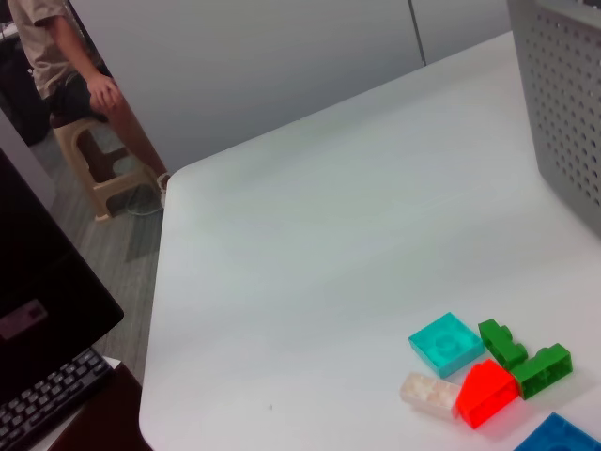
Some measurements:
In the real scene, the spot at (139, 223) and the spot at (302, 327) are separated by 1.905 meters, point to point.
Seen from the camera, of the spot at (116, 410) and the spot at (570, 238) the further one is the spot at (116, 410).
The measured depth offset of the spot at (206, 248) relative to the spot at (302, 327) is 0.129 meters.
